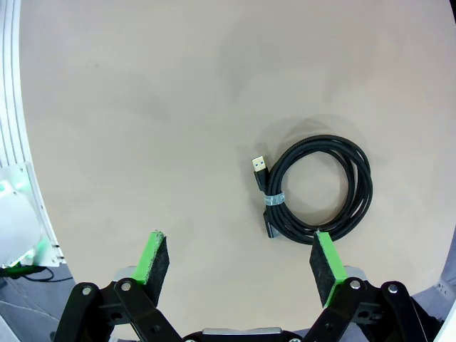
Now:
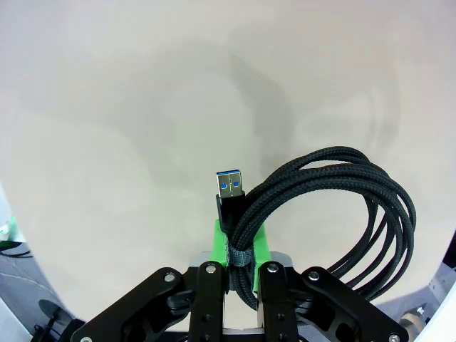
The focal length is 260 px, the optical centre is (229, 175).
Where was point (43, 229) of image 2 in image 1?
[85, 246]
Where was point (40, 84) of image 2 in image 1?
[92, 114]
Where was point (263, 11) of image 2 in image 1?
[281, 57]
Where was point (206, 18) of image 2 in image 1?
[238, 64]
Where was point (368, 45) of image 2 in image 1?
[362, 77]
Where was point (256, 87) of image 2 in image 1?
[279, 118]
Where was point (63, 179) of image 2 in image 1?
[111, 199]
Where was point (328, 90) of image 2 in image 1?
[333, 116]
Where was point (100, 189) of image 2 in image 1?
[147, 207]
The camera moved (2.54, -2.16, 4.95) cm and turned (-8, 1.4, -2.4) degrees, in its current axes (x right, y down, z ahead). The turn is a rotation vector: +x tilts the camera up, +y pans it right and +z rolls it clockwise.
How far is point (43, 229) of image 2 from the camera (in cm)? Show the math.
In image 1: (85, 246)
Lens distortion: too large to triangulate
Estimated depth ≈ 25.4 cm
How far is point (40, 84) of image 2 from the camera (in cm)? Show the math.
In image 1: (92, 114)
Lens distortion: too large to triangulate
Estimated depth ≈ 18.7 cm
